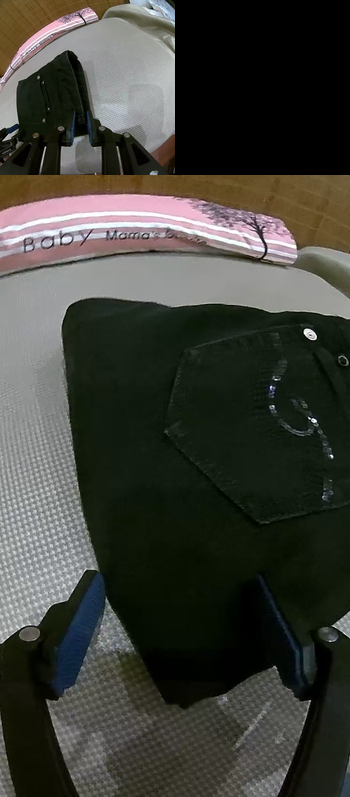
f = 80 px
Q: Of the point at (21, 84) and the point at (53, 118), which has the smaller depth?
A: Going with the point at (53, 118).
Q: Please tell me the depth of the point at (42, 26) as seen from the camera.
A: Roughly 42.4 centimeters from the viewpoint.
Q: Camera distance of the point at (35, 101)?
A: It's roughly 18.4 centimeters from the lens.
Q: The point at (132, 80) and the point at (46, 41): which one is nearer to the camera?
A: The nearer one is the point at (132, 80).
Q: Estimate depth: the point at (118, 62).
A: It's about 20.2 centimeters away.
